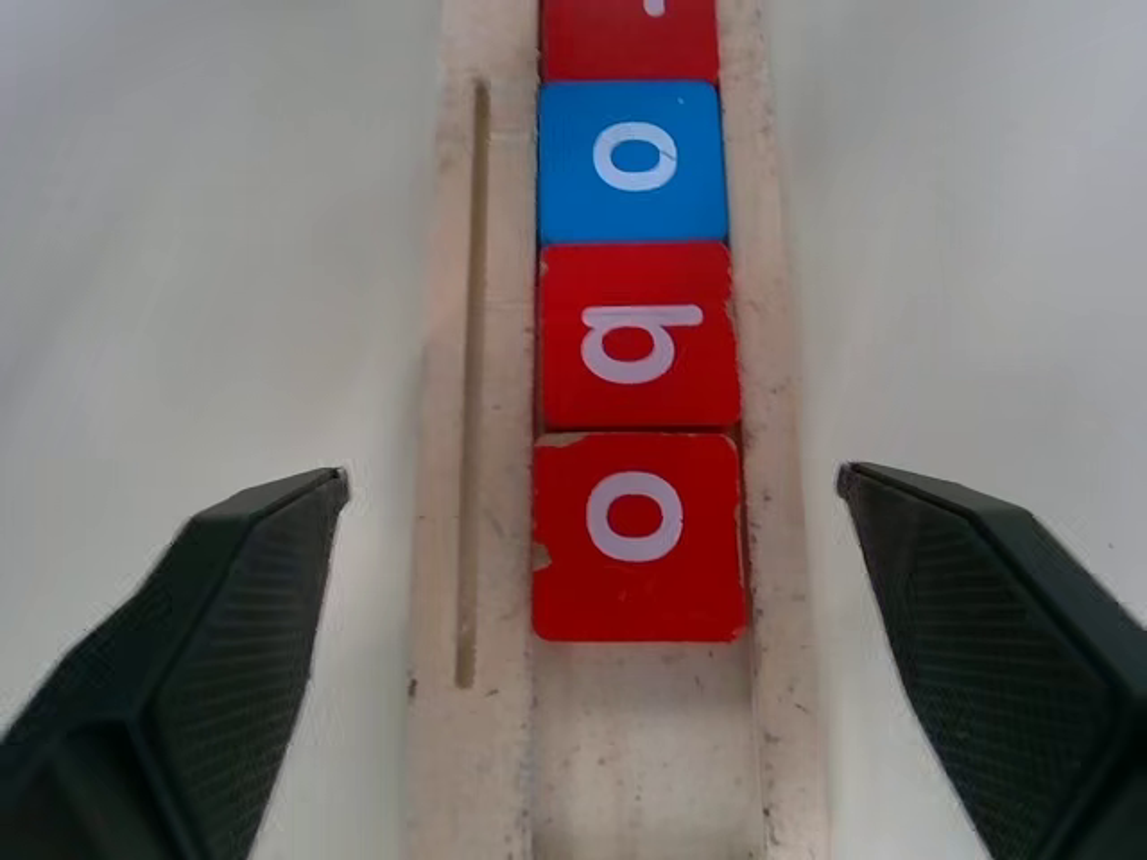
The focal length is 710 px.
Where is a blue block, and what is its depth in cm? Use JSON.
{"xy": [642, 180], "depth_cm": 11.5}
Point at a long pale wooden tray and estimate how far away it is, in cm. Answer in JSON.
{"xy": [556, 751], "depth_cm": 10.5}
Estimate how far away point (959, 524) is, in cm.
7.1
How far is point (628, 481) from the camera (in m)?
0.102
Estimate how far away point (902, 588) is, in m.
0.086
